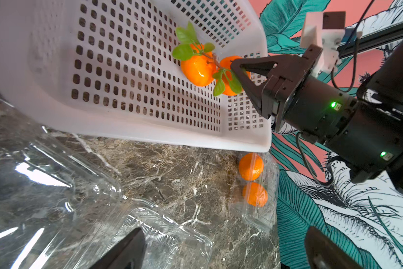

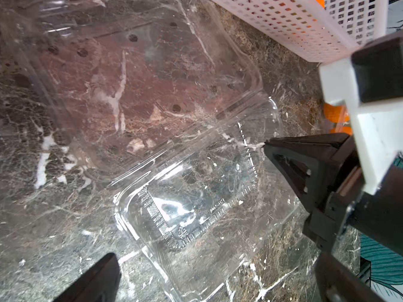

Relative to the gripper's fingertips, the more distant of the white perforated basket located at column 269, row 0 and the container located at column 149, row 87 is the white perforated basket.
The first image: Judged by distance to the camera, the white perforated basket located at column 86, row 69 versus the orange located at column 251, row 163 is closer.
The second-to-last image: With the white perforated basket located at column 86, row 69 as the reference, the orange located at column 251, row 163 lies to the right in the picture.
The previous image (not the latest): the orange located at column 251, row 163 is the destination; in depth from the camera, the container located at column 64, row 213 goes farther
